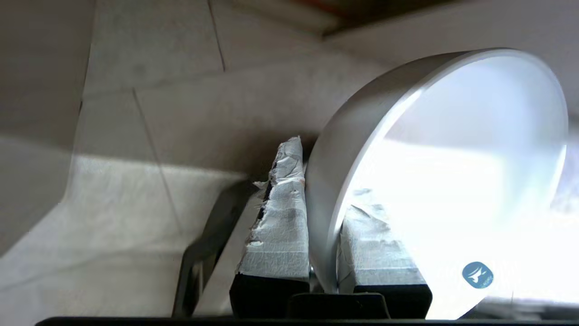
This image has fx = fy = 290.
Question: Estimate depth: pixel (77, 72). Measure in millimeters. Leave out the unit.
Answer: 464

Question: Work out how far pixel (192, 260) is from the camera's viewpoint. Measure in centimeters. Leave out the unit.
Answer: 46.2

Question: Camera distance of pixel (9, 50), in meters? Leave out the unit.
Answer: 0.294

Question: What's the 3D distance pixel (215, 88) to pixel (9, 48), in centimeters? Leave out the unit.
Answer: 34.6

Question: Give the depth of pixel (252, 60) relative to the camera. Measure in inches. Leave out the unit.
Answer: 24.3

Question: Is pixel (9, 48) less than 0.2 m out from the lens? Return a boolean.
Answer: false

